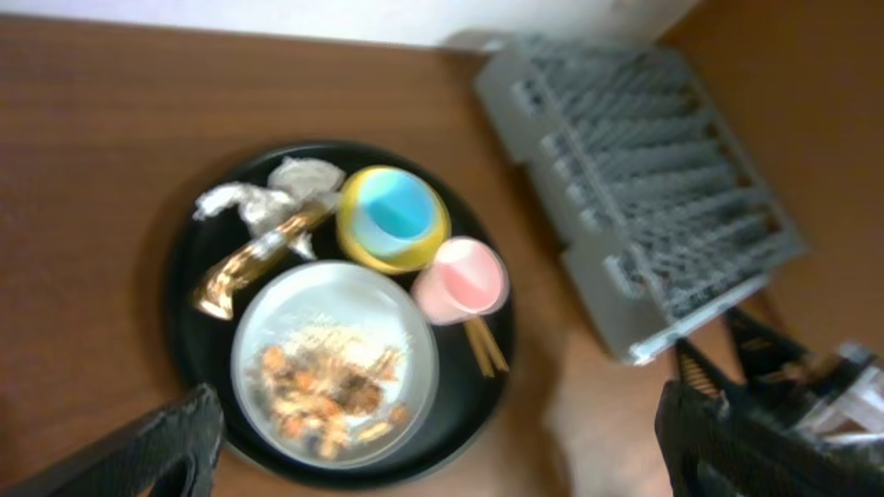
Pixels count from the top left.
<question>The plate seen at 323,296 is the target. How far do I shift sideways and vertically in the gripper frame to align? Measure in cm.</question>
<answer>The in-plane displacement from the gripper axis to the plate seen at 323,296 amounts to 11.7 cm to the left and 16.3 cm down.</answer>
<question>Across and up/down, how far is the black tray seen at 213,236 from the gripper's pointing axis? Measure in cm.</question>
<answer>Aligning the claw with the black tray seen at 213,236 in gripper coordinates takes 21.6 cm to the left and 10.2 cm down.</answer>
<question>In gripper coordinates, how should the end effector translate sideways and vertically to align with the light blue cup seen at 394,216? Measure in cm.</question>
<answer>Shift 4.8 cm to the left and 9.3 cm down.</answer>
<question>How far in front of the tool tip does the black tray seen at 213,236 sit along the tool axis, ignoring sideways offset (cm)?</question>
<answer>Approx. 31.1 cm.</answer>
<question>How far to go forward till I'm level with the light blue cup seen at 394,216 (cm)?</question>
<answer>Something like 34.1 cm.</answer>
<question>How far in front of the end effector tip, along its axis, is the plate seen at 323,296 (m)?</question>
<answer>0.304 m in the pointing direction.</answer>
